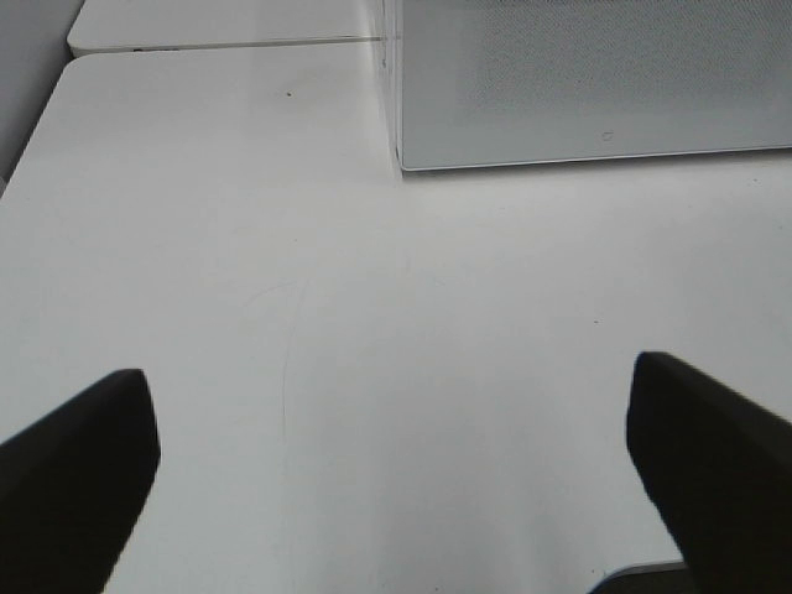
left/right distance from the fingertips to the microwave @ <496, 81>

right 86mm

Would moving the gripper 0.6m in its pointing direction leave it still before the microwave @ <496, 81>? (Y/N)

N

